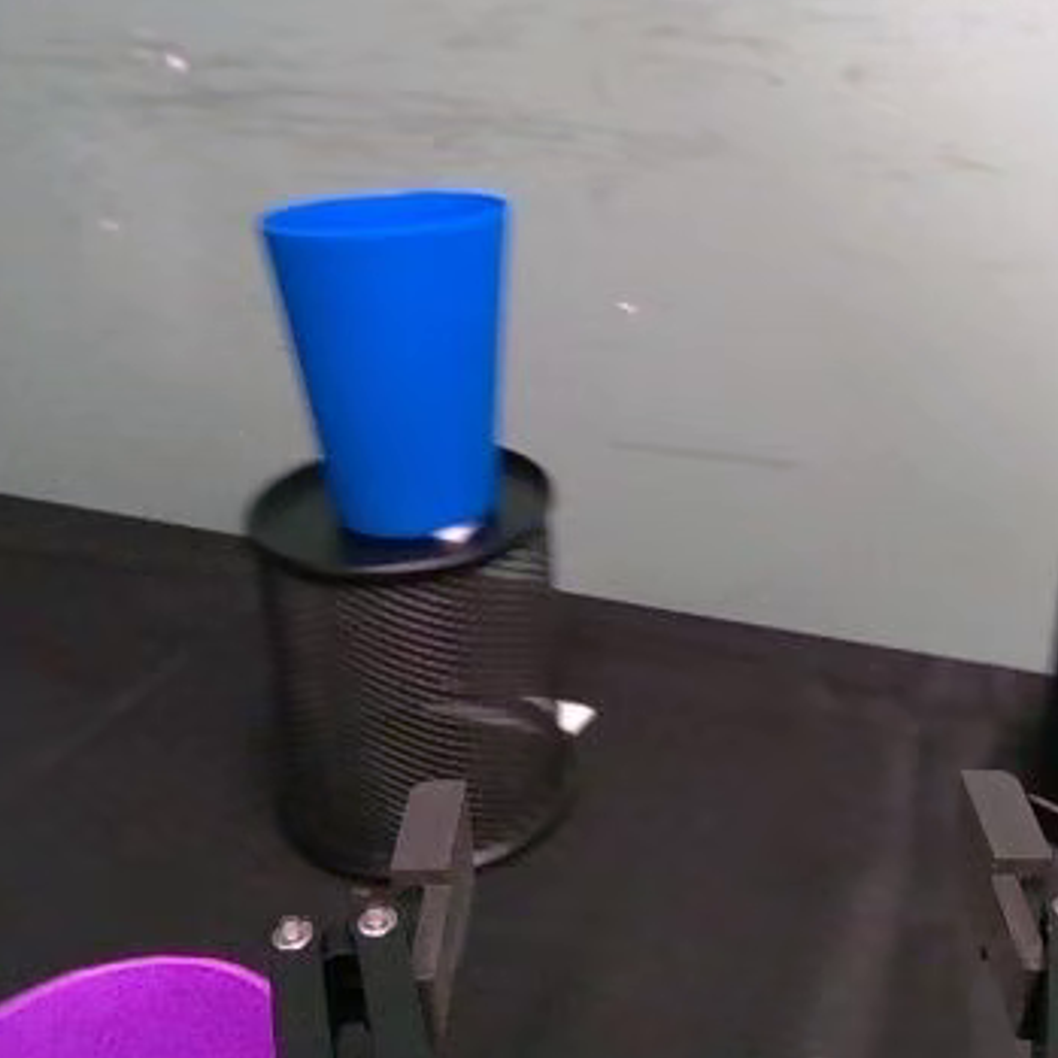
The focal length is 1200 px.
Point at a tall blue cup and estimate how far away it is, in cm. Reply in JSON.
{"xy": [389, 277], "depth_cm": 28.0}
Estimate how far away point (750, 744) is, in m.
0.384
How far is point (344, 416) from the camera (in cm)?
29.9
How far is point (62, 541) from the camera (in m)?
0.535
